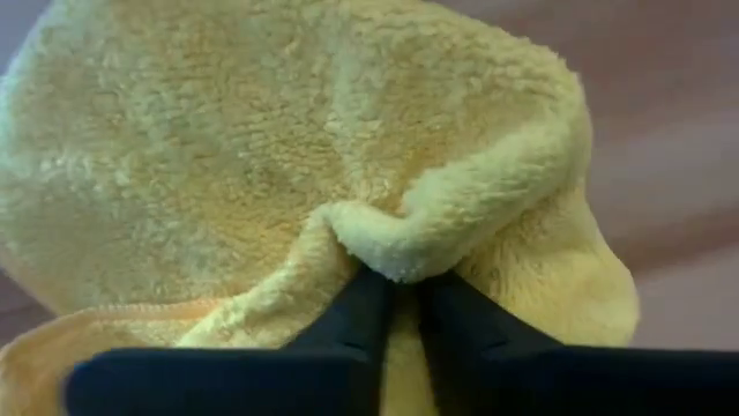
Query: Not the pixel distance, the real one: how far is the yellow towel @ (397, 250) from the surface at (284, 114)?
A) 2.2cm
B) 10.0cm
C) 4.7cm
Result: C
Query: What's the distance from my viewpoint to the yellow towel @ (397, 250)?
A) 5.8cm
B) 9.0cm
C) 2.4cm
D) 3.7cm
Result: B
Query: How far off is the surface at (365, 102) from whoever took this picture?
A) 4.9cm
B) 19.2cm
C) 38.1cm
D) 9.6cm
Result: D
Query: Could you estimate how far the surface at (425, 314) is from the camera?
A) 8.9cm
B) 17.4cm
Result: A
Query: Estimate the real-world distance between the surface at (288, 43) and the surface at (586, 46).
A) 13.3cm
B) 7.3cm
Result: B
Query: Kindly provide the distance between the surface at (196, 199) and the surface at (425, 314).
A) 16.2cm
B) 10.7cm
C) 4.7cm
D) 7.1cm
Result: D
